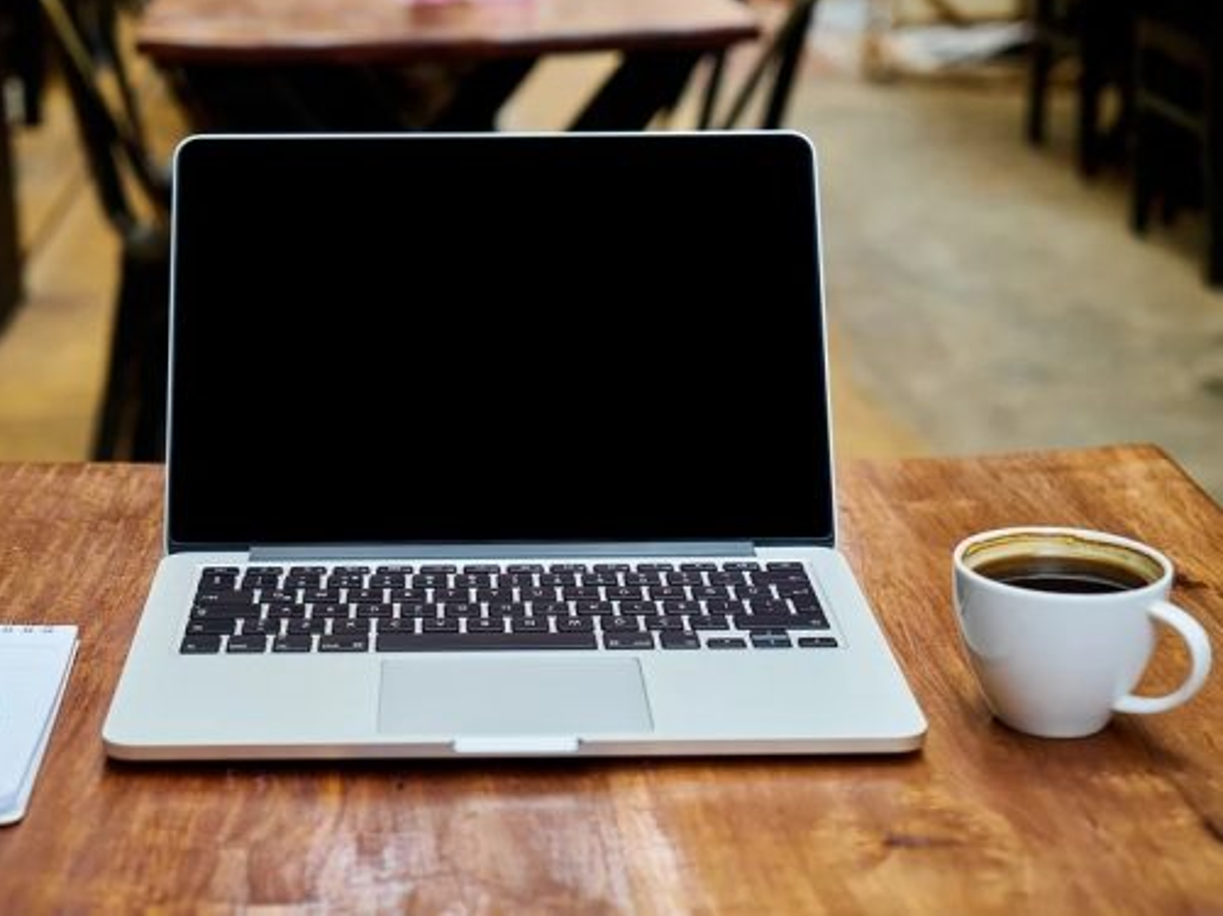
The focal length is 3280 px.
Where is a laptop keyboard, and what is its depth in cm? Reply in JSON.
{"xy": [508, 609], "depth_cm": 143.5}
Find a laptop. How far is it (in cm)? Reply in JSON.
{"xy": [499, 455], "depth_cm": 150.7}
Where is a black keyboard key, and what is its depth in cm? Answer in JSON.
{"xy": [487, 641], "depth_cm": 141.0}
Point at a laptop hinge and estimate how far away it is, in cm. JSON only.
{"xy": [516, 550], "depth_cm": 148.9}
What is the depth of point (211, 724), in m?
1.345
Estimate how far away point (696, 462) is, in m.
1.503
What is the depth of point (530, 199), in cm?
151.7
